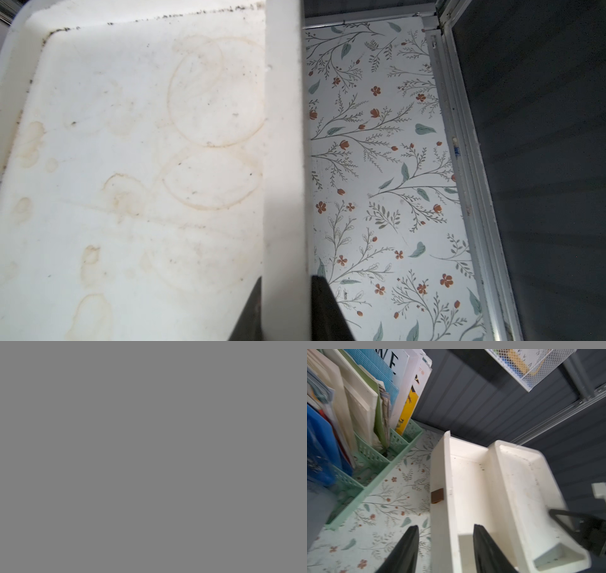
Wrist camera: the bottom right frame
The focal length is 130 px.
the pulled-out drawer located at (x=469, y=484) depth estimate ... 13 inches.
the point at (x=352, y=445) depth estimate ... 11 inches.
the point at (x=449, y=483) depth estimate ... 9 inches.
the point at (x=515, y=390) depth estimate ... 20 inches.
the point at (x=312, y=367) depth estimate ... 5 inches.
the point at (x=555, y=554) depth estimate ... 12 inches.
